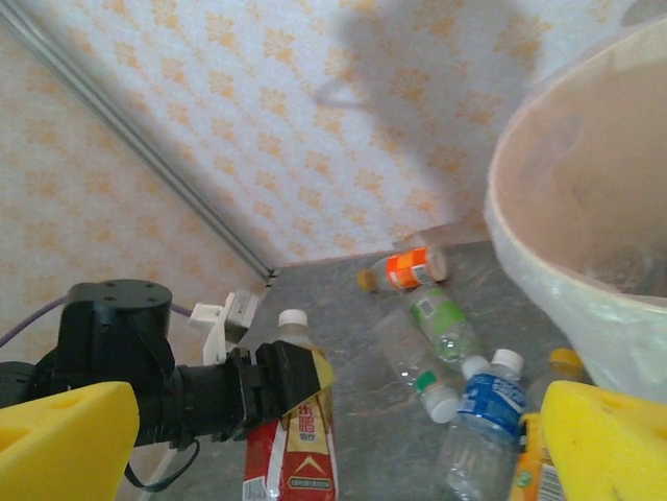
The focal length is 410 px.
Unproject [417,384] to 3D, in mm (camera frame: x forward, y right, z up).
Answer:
(495, 97, -167)

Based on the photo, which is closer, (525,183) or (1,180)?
(525,183)

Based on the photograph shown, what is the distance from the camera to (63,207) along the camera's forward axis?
736mm

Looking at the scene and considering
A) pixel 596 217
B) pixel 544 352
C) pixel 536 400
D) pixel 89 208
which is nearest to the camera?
pixel 596 217

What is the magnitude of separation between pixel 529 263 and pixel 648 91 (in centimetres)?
20.3

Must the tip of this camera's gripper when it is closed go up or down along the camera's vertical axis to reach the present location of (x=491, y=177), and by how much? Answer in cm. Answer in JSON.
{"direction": "up", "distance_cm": 8.1}

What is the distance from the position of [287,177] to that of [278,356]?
1.544 feet

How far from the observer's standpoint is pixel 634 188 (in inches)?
13.57

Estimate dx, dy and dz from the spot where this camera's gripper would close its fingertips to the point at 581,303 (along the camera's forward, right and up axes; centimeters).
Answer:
(9.1, 11.1, 1.0)

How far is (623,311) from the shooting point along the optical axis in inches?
6.62

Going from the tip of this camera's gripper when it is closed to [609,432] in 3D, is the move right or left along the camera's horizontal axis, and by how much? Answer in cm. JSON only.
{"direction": "right", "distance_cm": 4.8}

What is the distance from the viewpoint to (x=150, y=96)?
747 mm

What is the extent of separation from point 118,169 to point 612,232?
0.835 meters

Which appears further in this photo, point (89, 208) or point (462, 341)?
point (89, 208)

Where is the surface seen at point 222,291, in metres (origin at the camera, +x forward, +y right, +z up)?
(0.963, -0.273, -0.105)

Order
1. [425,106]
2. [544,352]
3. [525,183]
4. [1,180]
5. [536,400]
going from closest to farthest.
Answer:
[525,183] → [536,400] → [544,352] → [425,106] → [1,180]

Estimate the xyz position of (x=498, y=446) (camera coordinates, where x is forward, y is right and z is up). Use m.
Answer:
(0.398, 0.159, -0.196)

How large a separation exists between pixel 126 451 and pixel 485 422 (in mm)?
392

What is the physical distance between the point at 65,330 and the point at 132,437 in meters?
0.227

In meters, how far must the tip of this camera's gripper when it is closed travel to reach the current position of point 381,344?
0.490

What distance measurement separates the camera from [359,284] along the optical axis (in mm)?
720

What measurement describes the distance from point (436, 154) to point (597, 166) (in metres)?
0.281

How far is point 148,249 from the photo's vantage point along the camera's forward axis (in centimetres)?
84.3

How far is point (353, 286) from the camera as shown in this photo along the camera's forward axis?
30.59 inches

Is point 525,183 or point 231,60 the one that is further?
point 231,60

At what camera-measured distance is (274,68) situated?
59.4 centimetres

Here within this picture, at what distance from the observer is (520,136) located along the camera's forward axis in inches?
11.58
